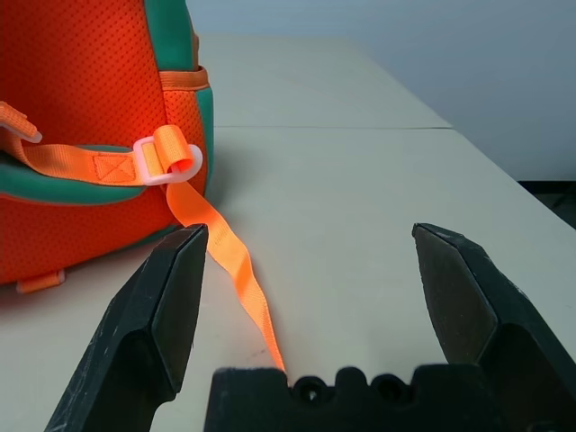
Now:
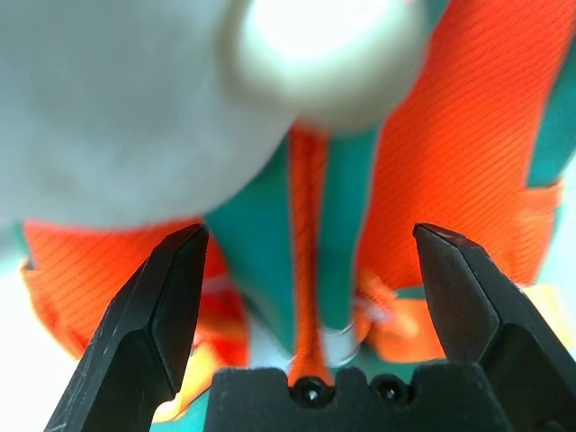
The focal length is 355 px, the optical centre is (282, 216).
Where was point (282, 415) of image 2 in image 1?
on the gripper
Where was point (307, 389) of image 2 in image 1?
on the gripper
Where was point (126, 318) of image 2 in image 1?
on the gripper
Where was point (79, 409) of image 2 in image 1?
on the gripper
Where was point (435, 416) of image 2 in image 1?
on the gripper
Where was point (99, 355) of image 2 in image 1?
on the gripper
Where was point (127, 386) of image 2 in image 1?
on the gripper
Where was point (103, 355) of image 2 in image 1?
on the gripper
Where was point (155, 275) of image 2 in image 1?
on the gripper
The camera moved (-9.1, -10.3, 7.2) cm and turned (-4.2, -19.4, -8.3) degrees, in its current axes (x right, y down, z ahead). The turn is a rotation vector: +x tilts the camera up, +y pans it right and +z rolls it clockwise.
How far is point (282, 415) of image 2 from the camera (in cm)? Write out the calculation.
Same point in image 1: it moves with the camera, so can't triangulate
Depth by eye: about 5.5 cm
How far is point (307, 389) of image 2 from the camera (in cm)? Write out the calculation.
Same point in image 1: it moves with the camera, so can't triangulate
Depth by eye: about 6.1 cm
